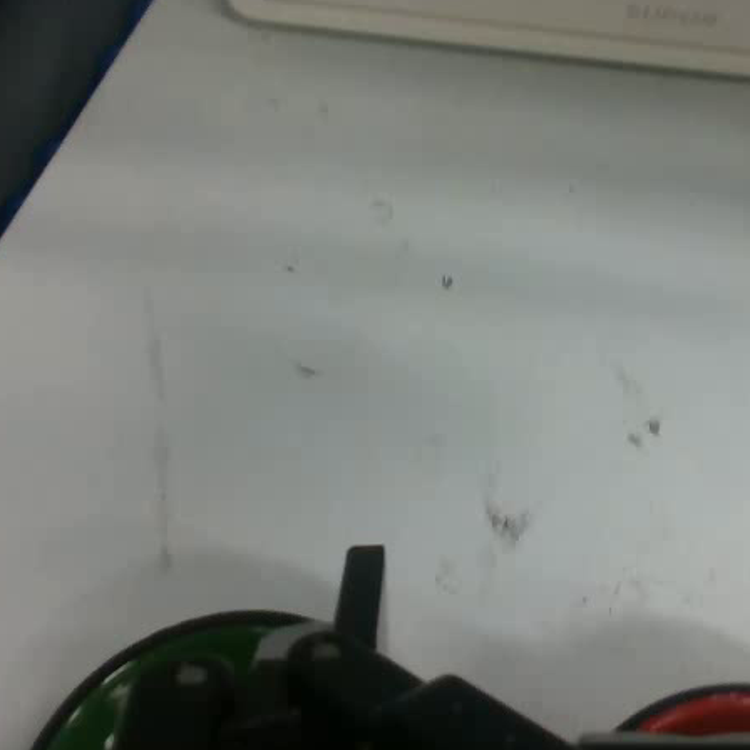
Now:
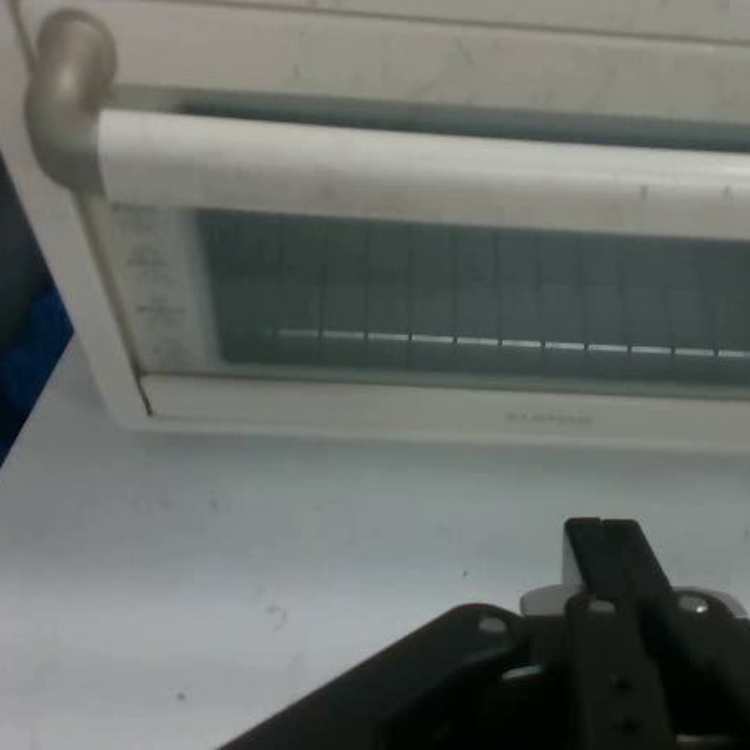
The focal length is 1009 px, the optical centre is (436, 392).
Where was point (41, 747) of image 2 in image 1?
[153, 294]
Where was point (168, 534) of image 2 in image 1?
[277, 129]
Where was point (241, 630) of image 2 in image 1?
[347, 217]
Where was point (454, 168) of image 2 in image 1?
out of view
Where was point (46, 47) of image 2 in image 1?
out of view
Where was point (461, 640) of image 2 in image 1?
on the gripper
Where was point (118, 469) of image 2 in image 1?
[230, 68]
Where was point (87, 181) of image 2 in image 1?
out of view
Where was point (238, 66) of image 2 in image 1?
out of view
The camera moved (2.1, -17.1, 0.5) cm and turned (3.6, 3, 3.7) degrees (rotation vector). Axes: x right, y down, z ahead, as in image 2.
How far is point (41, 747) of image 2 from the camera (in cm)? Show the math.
In image 1: (153, 294)
Lens distortion: small
Without the rotation = (153, 294) rotated by (-3.6, -3, -3.7) degrees = (92, 377)
Parallax in y = 377 - 747 = -370 px
Pixels from centre = 377 - 392 = -15 px
Depth = (focal length × move down - pixels from centre × move ahead) / parallax = (1009 × (-17.1) - (-15) × 0.5) / (-370) = (-17253.9 - (-7.5)) / (-370) = -17246.4 / (-370) = 46.6 cm
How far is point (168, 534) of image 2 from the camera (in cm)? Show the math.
In image 1: (277, 129)
Lens distortion: small
Without the rotation = (277, 129) rotated by (-3.6, -3, -3.7) degrees = (210, 206)
Parallax in y = 206 - 534 = -328 px
Pixels from centre = 206 - 392 = -186 px
Depth = (focal length × move down - pixels from centre × move ahead) / parallax = (1009 × (-17.1) - (-186) × 0.5) / (-328) = (-17253.9 - (-93)) / (-328) = -17160.9 / (-328) = 52.3 cm
